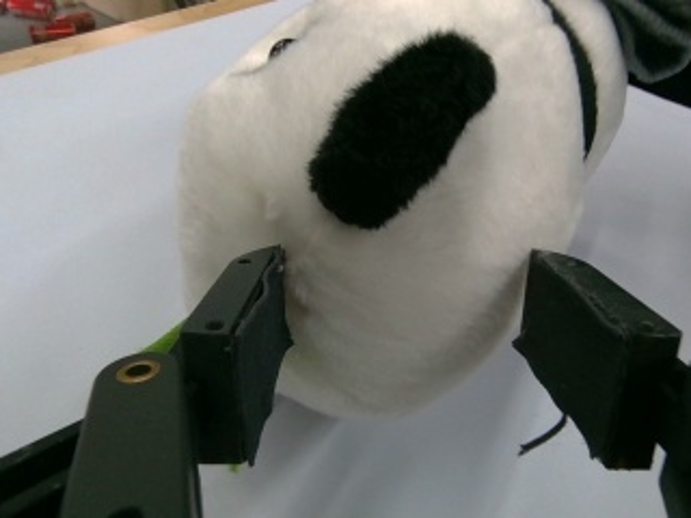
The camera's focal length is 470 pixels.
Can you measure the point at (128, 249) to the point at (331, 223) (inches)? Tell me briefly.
Around 5.6 inches.
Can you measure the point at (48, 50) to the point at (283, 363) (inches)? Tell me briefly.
Around 14.9 inches.
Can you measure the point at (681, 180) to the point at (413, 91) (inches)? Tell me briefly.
Around 13.9 inches.
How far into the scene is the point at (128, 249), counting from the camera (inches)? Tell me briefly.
The depth is 8.7 inches.
